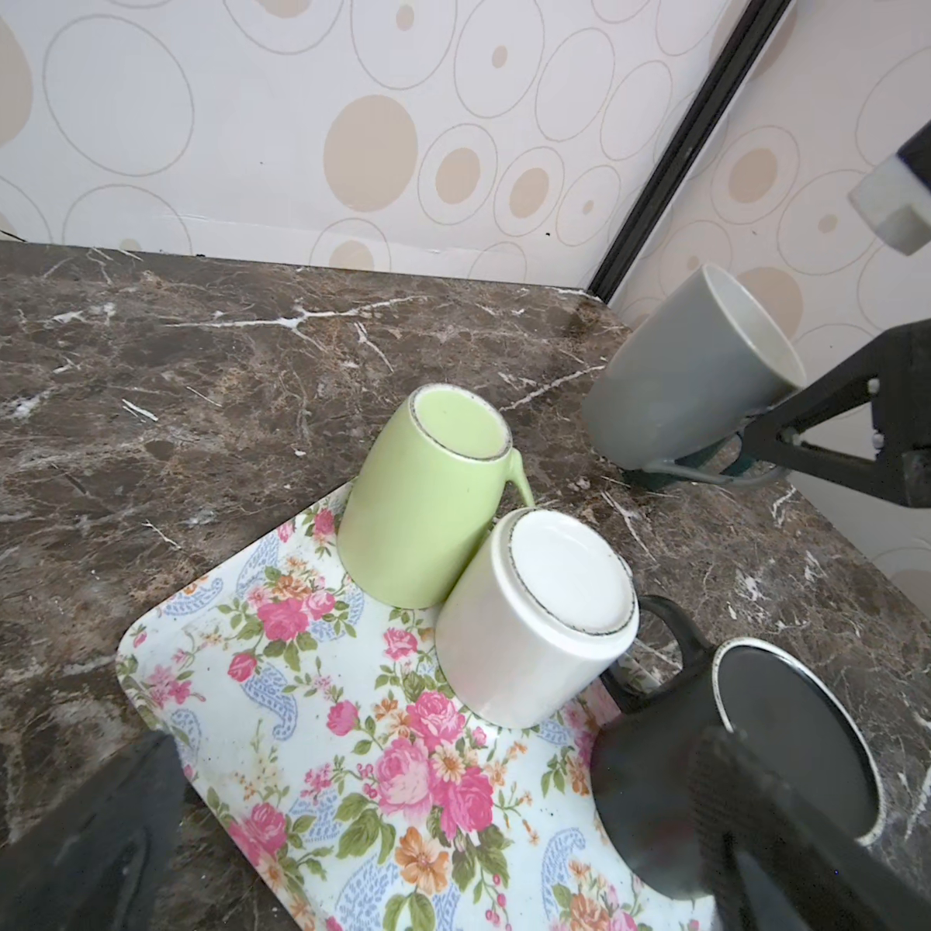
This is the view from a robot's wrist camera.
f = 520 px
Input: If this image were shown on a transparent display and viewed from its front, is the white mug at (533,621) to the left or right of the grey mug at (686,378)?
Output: left
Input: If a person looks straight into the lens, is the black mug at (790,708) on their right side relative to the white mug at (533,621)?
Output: no
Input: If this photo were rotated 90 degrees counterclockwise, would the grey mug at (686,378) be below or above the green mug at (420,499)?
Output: above
